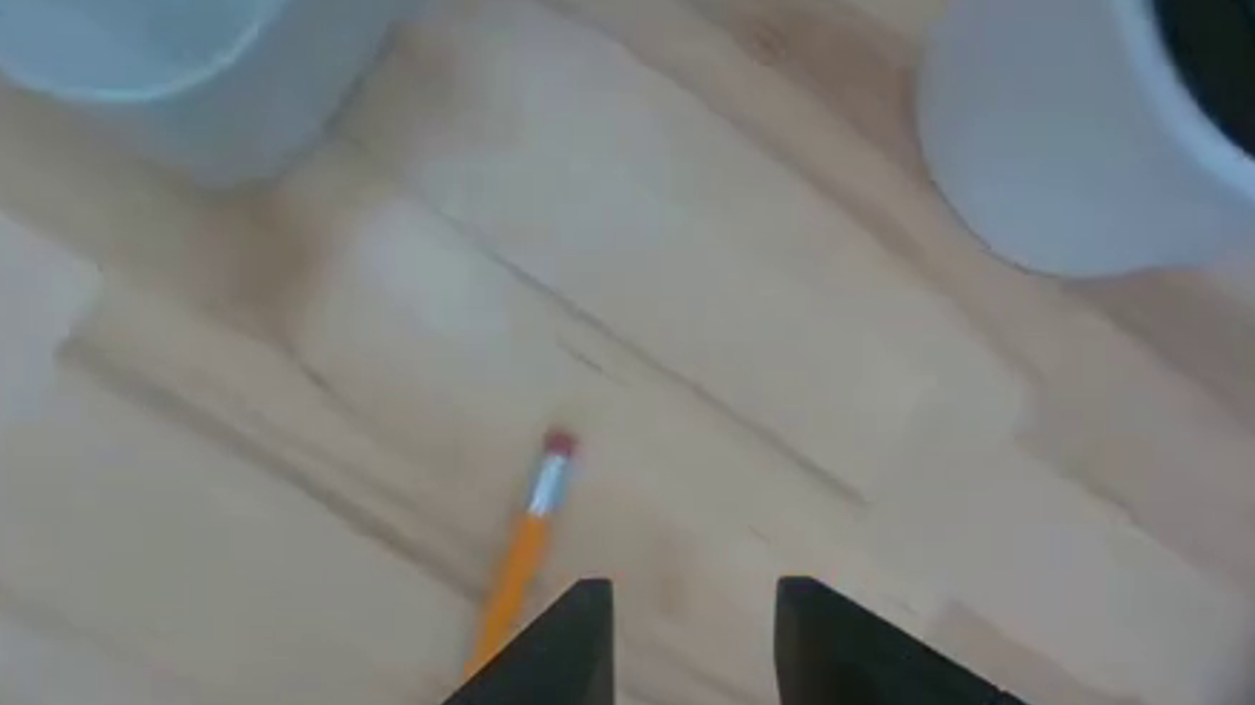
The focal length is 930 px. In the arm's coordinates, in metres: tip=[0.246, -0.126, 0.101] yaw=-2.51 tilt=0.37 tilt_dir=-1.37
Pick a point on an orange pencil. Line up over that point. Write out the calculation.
Orange pencil: at (522, 560)
Spot straight below the gripper: (568, 515)
Error right in the picture ≈ -0.011 m
Error up in the picture ≈ -0.010 m
Picture right, in the arm's axes = (cos(yaw), sin(yaw)) = (cos(-2.51), sin(-2.51)) = (-0.807, -0.590)
Picture up, in the arm's axes = (-sin(yaw), cos(yaw)) = (0.590, -0.807)
Move = error right · picture right + error up · picture up = -0.011 · (-0.807, -0.590) + (-0.010) · (0.590, -0.807) = (0.003, 0.015) m
New position = tip + move = (0.246, -0.126) + (0.003, 0.015) = (0.249, -0.111) m
Distance to move = √(0.003² + 0.015²) = 0.015 m
Lined up to begin with (within 0.02 m)? 0.015 < 0.02, so yes
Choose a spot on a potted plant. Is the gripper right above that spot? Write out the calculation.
Potted plant: at (1210, 87)
Spot straight below the gripper: (568, 515)
Error right in the picture ≈ 0.114 m
Error up in the picture ≈ 0.085 m
Picture right, in the arm's axes = (cos(yaw), sin(yaw)) = (cos(-2.51), sin(-2.51)) = (-0.807, -0.590)
Picture up, in the arm's axes = (-sin(yaw), cos(yaw)) = (0.590, -0.807)
Move = error right · picture right + error up · picture up = 0.114 · (-0.807, -0.590) + 0.085 · (0.590, -0.807) = (-0.042, -0.136) m
New position = tip + move = (0.246, -0.126) + (-0.042, -0.136) = (0.204, -0.262) m
Distance to move = √((-0.042)² + (-0.136)²) = 0.142 m
Lined up (within 0.02 m)? 0.142 ≥ 0.02, so no
